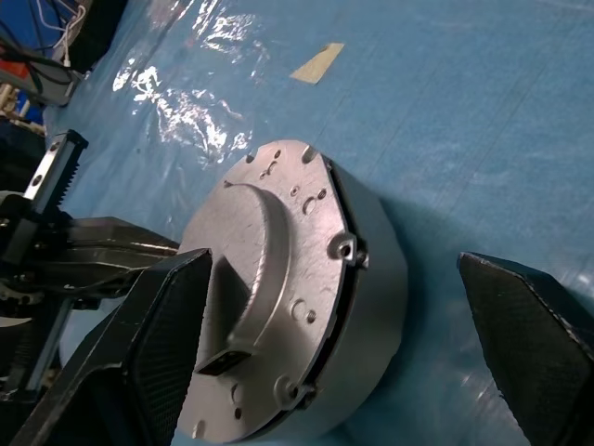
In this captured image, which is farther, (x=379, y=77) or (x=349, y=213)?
(x=379, y=77)

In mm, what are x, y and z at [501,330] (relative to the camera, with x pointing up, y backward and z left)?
(-23, -80, -46)

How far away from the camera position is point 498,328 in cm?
8.1

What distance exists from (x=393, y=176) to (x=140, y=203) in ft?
0.751

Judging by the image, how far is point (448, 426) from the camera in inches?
3.92

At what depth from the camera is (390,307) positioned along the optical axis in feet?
0.310

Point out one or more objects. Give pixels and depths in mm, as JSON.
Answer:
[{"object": "housing", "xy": [306, 306], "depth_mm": 85}]

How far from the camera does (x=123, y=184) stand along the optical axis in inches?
13.54

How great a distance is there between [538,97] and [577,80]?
0.40 inches

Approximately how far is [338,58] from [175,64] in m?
0.225

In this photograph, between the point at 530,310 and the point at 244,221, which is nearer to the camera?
the point at 530,310

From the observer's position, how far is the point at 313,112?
0.184 metres

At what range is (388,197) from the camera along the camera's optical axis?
0.451ft

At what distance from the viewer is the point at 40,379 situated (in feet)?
0.520

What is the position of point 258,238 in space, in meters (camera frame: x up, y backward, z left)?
(-0.003, -0.102, 0.009)

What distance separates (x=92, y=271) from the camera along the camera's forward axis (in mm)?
141

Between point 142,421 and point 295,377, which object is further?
point 295,377

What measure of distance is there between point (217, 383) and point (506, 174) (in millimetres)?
107
